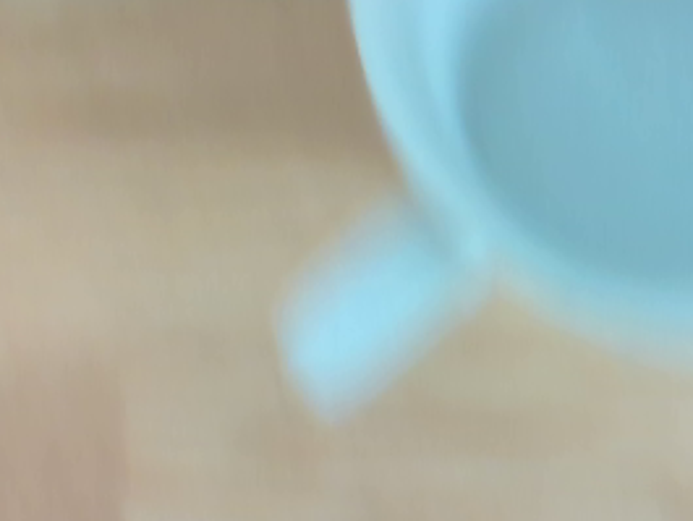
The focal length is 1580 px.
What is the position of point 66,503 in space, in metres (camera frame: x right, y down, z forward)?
(-0.045, 0.039, 0.261)

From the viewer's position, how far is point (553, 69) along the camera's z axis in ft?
0.854

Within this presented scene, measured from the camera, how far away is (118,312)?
0.864 ft

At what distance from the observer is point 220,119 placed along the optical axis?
10.40 inches

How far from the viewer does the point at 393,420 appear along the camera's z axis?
10.22 inches

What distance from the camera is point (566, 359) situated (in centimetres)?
25.9

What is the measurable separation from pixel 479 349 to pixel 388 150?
3.6cm

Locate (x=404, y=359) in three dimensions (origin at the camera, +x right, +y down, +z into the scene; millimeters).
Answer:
(9, 16, 261)

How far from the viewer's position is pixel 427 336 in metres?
0.260

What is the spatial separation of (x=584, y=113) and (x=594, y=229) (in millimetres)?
19

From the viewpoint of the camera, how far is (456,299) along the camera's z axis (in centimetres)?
26.0

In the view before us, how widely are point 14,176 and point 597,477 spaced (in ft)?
0.352

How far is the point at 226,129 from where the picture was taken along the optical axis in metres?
0.264

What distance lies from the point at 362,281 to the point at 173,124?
0.040m

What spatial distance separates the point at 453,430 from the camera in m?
0.259

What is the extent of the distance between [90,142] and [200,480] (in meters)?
0.058

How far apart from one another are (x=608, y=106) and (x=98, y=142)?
84mm

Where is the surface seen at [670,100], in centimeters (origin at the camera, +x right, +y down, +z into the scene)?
(5.3, -2.6, 25.9)
